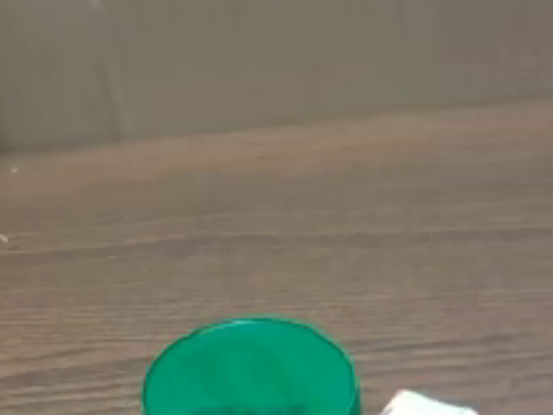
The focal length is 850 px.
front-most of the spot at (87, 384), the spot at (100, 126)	the spot at (87, 384)
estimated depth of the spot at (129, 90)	63.2cm
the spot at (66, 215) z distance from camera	54.5cm
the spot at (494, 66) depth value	60.8cm
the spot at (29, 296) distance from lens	46.4cm
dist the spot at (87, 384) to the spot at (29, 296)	9.2cm
